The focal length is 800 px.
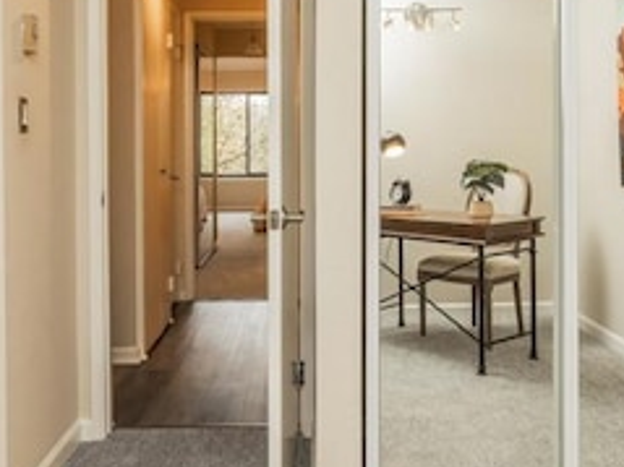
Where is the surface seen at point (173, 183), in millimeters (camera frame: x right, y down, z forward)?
(-997, -372, 5742)

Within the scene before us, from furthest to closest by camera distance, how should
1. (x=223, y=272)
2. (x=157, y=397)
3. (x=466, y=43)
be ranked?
(x=223, y=272) → (x=157, y=397) → (x=466, y=43)

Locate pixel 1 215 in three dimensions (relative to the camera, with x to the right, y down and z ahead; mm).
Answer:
(-949, -62, 2441)

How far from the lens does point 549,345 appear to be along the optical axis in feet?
8.61

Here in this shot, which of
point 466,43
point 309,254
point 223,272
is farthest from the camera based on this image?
point 223,272

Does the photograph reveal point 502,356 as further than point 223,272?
No

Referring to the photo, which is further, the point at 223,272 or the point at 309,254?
the point at 223,272

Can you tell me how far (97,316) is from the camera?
3.31 meters

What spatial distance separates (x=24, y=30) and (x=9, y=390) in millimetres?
1140

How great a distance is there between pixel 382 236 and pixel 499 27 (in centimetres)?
77

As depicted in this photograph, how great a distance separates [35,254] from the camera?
2747 millimetres

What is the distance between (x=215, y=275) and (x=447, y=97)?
508 centimetres

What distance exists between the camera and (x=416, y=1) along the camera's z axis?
249cm

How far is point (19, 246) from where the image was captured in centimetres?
258

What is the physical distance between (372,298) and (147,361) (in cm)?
233

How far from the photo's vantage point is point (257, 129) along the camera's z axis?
36.3 ft

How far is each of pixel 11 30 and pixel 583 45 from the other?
71.0 inches

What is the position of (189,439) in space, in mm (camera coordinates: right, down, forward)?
(-496, 816, 3337)

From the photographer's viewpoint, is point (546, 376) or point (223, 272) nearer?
point (546, 376)

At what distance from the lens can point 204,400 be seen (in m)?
3.85

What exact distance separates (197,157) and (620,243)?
484cm

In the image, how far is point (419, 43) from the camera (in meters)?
2.51

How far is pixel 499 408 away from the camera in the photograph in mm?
2696
